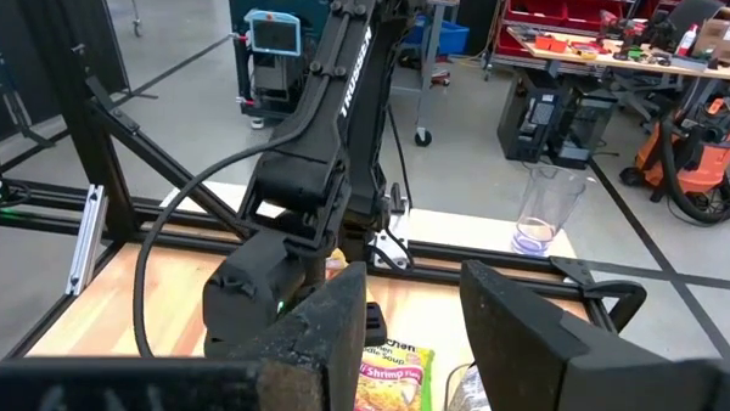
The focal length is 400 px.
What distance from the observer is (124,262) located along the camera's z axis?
0.58 meters

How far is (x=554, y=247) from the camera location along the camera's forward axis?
69.4cm

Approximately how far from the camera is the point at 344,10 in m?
0.36

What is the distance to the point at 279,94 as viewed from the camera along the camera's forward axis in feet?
8.71

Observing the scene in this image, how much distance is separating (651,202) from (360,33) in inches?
107.41

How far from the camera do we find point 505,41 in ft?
10.99

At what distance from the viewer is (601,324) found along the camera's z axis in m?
0.55

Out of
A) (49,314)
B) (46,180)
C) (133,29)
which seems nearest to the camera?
(49,314)

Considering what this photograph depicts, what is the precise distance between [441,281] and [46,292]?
161.7 cm

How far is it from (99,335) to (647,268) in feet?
7.41

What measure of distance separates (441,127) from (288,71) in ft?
3.97

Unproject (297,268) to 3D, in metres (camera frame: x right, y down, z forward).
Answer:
(-0.054, 0.050, 0.317)

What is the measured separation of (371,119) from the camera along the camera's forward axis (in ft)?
1.61

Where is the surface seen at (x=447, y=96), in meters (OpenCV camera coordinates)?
(0.752, -0.993, 3.580)

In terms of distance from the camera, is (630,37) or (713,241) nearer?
(713,241)

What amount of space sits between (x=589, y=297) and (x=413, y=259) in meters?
0.27

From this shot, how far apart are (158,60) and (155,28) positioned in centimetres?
97.2

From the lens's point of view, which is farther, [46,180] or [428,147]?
[428,147]

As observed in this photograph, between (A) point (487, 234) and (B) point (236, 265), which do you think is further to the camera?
(A) point (487, 234)

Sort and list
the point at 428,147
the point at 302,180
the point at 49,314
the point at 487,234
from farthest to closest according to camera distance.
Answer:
the point at 428,147
the point at 487,234
the point at 49,314
the point at 302,180

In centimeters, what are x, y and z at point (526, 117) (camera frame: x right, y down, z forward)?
(106.0, -57.9, 255.6)

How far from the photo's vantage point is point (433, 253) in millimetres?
633

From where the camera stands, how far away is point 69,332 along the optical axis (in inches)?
19.08
